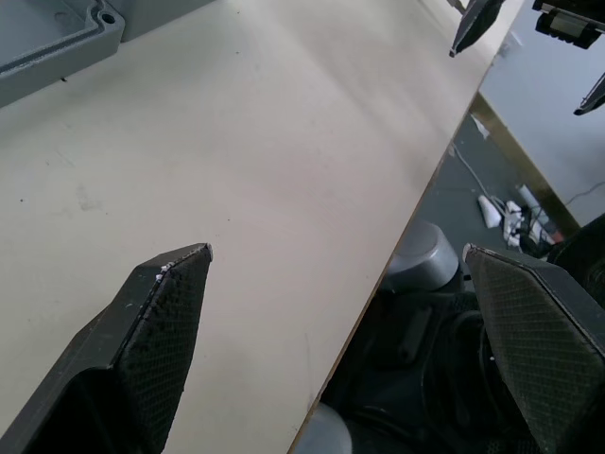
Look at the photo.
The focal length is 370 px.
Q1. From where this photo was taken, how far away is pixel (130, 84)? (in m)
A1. 0.159

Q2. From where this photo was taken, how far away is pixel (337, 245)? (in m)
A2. 0.196

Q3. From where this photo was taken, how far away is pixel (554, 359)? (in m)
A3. 0.065

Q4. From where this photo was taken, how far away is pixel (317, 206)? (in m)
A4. 0.197

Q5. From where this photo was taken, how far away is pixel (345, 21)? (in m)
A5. 0.283

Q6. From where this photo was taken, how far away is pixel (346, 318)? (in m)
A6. 0.181

